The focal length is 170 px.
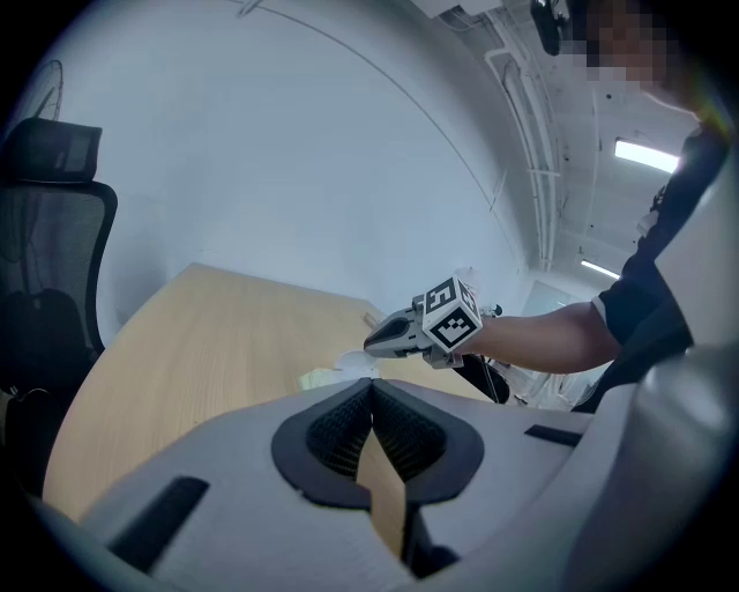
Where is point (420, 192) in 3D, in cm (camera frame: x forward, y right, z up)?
(110.7, 36.4, 71.1)

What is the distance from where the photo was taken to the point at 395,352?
0.922 ft

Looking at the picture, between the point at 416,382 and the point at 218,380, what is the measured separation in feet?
1.647

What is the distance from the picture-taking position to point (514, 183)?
182.5 cm

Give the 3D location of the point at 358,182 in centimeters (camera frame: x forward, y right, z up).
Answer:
(86.9, -6.0, 61.4)

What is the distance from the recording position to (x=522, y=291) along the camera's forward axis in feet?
12.310

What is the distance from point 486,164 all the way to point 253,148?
2062 millimetres

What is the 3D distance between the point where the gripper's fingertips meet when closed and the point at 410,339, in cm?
17.5

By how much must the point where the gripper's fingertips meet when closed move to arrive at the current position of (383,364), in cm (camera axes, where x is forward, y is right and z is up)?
(41.4, 3.8, -17.2)

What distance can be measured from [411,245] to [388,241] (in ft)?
0.718

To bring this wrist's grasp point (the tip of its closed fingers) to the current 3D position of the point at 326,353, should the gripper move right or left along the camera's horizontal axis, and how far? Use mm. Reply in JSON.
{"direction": "left", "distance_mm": 128}

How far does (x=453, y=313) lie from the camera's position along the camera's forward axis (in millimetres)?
212

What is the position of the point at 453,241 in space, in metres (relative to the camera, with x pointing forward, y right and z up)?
(1.487, 0.774, 0.481)

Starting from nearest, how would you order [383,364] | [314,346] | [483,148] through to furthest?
[314,346] < [383,364] < [483,148]

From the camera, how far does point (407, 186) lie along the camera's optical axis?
40.71 inches

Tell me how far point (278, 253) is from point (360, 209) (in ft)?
1.669

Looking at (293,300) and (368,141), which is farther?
(368,141)

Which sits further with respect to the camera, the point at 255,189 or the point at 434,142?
the point at 434,142

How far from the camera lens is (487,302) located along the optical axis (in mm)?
2551

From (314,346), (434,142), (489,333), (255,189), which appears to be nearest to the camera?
(489,333)

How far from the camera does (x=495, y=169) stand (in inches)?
58.92

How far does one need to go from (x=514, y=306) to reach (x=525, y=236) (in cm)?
191.2

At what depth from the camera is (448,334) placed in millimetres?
227

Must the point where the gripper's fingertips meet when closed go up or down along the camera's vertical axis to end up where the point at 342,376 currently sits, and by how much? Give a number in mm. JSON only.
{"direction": "down", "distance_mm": 105}

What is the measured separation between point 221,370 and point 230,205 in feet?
2.335

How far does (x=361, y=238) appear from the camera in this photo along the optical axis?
39.81 inches
